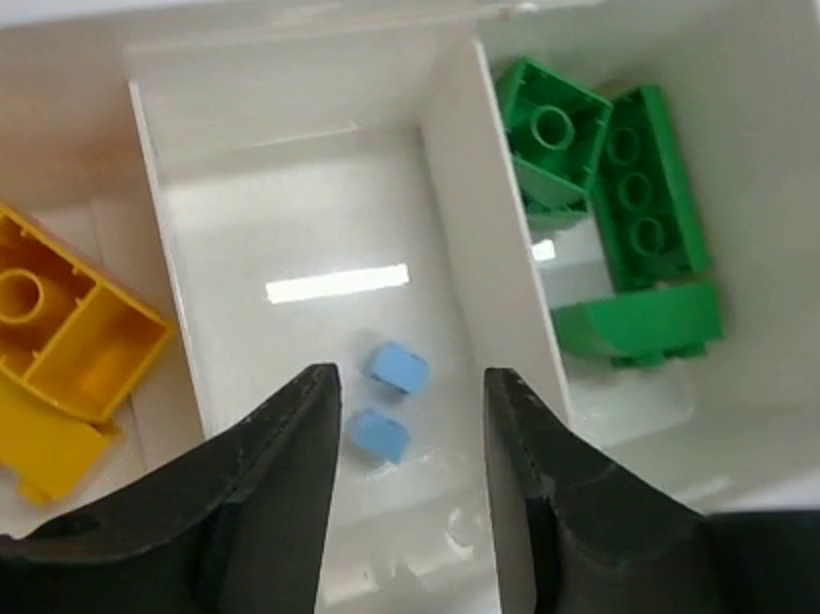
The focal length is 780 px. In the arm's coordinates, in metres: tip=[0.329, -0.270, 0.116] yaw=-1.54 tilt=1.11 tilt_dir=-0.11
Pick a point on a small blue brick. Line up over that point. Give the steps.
Small blue brick: at (393, 363)
Spot straight below the gripper: (358, 410)
Gap right in the picture ≈ 0.009 m
Gap up in the picture ≈ 0.014 m
Picture right, in the arm's axes = (cos(yaw), sin(yaw)) = (cos(-1.54), sin(-1.54)) = (0.031, -1.000)
Picture up, in the arm's axes = (-sin(yaw), cos(yaw)) = (1.000, 0.031)
Move = gap right × picture right + gap up × picture up = 0.009 × (0.031, -1.000) + 0.014 × (1.000, 0.031) = (0.014, -0.009) m
Target = tip + move = (0.329, -0.270) + (0.014, -0.009) = (0.343, -0.279) m
Distance to move = √(0.014² + (-0.009)²) = 0.017 m
Lined up before the move (within 0.02 m)? 0.017 < 0.02, so yes
